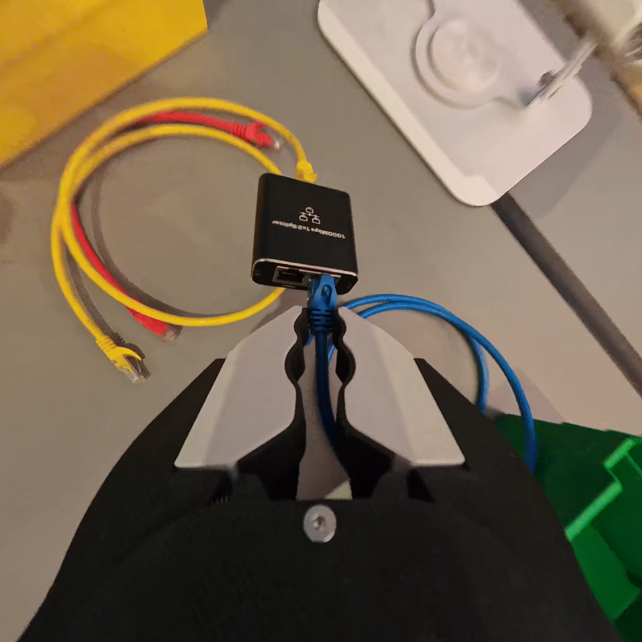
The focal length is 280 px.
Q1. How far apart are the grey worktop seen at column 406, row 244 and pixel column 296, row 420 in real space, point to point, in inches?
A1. Roughly 8.0 in in a straight line.

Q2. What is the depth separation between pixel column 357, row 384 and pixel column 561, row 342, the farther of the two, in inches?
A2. 6.2 in farther.

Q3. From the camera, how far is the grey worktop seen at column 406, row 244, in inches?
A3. About 9.3 in from the camera.

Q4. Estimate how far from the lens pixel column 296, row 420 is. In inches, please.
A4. 2.9 in or so.

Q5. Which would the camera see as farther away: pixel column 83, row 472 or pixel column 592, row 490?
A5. The farther one is pixel column 83, row 472.

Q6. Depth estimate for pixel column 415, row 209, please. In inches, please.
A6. 9.5 in.

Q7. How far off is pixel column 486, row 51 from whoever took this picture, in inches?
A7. 9.7 in from the camera.

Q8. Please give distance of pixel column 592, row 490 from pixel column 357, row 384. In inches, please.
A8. My estimate is 5.6 in.

